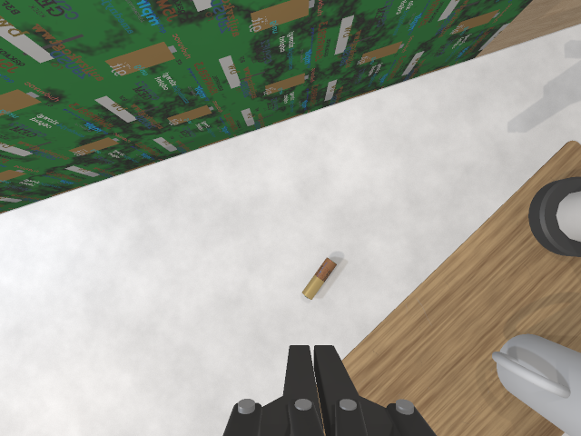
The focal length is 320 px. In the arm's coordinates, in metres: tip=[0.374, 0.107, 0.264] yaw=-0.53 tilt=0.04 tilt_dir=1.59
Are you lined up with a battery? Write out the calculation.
Battery: at (319, 279)
Going straight down, the gripper lands at: (301, 280)
Error right in the image ≈ 0.020 m
Error up in the image ≈ 0.003 m
Image right, in the arm's axes = (cos(yaw), sin(yaw)) = (cos(-0.53), sin(-0.53)) = (0.863, -0.506)
Image up, in the arm's axes = (-sin(yaw), cos(yaw)) = (0.506, 0.863)
Move = error right × image right + error up × image up = 0.020 × (0.863, -0.506) + 0.003 × (0.506, 0.863) = (0.019, -0.008) m
New position = tip + move = (0.374, 0.107) + (0.019, -0.008) = (0.393, 0.099) m
Length of the move = √(0.019² + (-0.008)²) = 0.021 m
Lined up (within 0.02 m)? 0.021 ≥ 0.02, so no
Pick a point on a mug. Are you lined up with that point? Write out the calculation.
Mug: at (548, 366)
Going straight down, the gripper lands at: (301, 280)
Error right in the image ≈ 0.234 m
Error up in the image ≈ -0.071 m
Image right, in the arm's axes = (cos(yaw), sin(yaw)) = (cos(-0.53), sin(-0.53)) = (0.863, -0.506)
Image up, in the arm's axes = (-sin(yaw), cos(yaw)) = (0.506, 0.863)
Move = error right × image right + error up × image up = 0.234 × (0.863, -0.506) + (-0.071) × (0.506, 0.863) = (0.166, -0.180) m
New position = tip + move = (0.374, 0.107) + (0.166, -0.180) = (0.540, -0.073) m
Length of the move = √(0.166² + (-0.180)²) = 0.245 m
Lined up (within 0.02 m)? 0.245 ≥ 0.02, so no
